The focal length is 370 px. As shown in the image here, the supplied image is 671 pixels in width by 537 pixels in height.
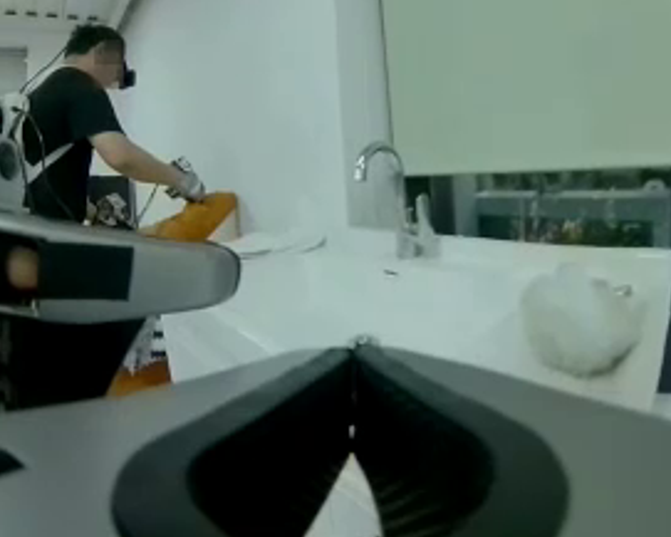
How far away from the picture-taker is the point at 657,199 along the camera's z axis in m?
0.682

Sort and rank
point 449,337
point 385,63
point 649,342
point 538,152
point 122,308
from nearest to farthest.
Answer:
point 122,308 < point 649,342 < point 449,337 < point 538,152 < point 385,63

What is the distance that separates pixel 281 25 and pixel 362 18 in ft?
1.122

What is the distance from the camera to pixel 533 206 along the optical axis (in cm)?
105.6

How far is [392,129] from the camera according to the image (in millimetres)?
1091

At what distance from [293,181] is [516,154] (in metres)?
0.734

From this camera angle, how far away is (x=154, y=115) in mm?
2504

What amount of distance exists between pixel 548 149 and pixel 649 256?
0.359 m

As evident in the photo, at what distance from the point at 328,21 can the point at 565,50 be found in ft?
2.245

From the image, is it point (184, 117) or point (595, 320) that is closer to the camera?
point (595, 320)

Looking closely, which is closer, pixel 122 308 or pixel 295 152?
pixel 122 308

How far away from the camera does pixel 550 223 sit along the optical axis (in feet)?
3.420

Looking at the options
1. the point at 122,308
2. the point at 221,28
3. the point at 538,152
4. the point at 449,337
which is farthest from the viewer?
the point at 221,28

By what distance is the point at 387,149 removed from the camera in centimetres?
73.6

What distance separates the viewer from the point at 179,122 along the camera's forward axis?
6.843ft

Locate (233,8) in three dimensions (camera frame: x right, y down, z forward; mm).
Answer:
(-481, -1125, 1358)

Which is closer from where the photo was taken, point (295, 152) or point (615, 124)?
point (615, 124)

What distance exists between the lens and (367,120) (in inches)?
41.28

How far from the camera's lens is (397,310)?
68.5 cm

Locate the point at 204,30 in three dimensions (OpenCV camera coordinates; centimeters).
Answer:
(-72.1, -120.0, 162.7)

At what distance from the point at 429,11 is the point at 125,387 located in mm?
1585

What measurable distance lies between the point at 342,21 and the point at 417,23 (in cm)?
22.6

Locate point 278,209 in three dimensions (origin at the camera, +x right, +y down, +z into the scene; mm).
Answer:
(-211, -213, 1365)
